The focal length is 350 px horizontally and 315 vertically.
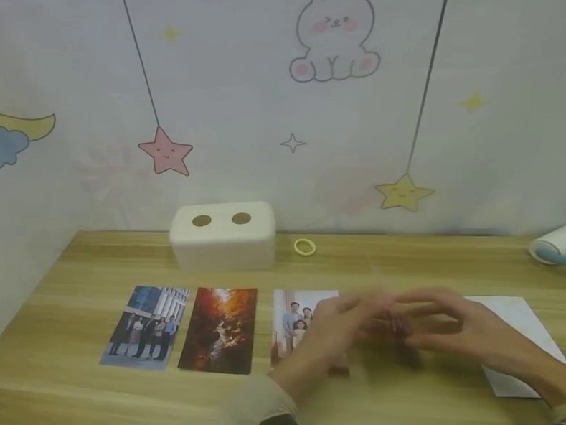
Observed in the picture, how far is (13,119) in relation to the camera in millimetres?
535

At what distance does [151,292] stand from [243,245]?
182 millimetres

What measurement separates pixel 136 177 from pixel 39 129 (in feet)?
0.615

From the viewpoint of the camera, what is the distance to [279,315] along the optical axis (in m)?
0.545

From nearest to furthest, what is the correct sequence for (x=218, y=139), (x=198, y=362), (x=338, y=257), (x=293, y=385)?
(x=293, y=385) → (x=198, y=362) → (x=218, y=139) → (x=338, y=257)

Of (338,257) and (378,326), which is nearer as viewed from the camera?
(378,326)

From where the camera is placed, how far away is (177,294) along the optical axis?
0.577m

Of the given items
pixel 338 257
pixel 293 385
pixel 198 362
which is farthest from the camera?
pixel 338 257

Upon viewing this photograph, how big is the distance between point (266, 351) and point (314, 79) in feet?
1.408

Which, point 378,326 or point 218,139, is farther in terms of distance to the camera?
point 218,139

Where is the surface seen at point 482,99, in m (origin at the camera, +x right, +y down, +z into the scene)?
(0.255, -0.164, 0.501)

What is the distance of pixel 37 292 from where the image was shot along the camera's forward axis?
0.568 meters

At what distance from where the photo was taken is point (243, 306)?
1.833 feet

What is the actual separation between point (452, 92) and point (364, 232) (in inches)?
11.83

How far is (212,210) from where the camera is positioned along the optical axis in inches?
24.27

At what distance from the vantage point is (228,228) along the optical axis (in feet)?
1.939

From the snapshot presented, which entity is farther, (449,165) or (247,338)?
(449,165)

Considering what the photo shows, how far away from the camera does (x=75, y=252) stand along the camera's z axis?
0.647 m

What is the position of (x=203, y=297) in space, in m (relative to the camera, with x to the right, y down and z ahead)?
(-0.132, 0.157, 0.572)

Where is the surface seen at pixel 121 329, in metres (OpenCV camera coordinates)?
(-0.252, 0.204, 0.522)

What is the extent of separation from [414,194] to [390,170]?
0.221ft

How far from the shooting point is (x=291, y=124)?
55.3cm

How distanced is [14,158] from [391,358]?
26.81 inches
